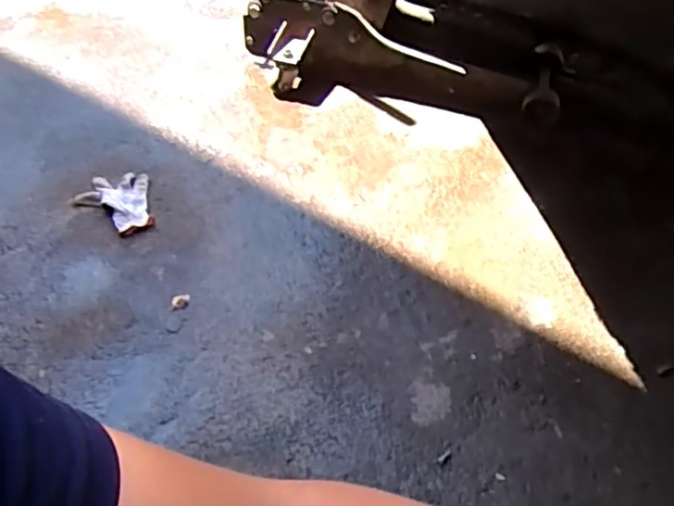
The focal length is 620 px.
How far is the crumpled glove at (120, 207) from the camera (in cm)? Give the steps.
Edges: (71, 203), (148, 203)
Real size ≈ 14.6 cm
Size in pixels = 148 - 71 = 77 px
Depth = focal length × real size / size in pixels = 620 × 14.6 / 77 = 117.6 cm
